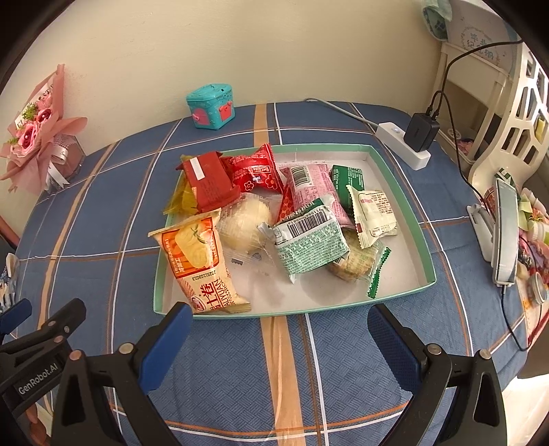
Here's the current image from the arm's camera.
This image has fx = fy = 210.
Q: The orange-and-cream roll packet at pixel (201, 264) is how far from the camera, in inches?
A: 6.3 in.
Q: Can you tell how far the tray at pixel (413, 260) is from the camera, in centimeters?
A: 21.3 cm.
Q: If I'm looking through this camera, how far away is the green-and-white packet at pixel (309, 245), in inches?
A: 7.0 in.
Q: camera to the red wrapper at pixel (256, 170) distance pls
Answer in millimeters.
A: 242 mm.
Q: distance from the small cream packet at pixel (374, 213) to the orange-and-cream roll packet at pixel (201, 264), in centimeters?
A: 17.1 cm.
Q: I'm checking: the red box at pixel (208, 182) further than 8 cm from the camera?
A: Yep.
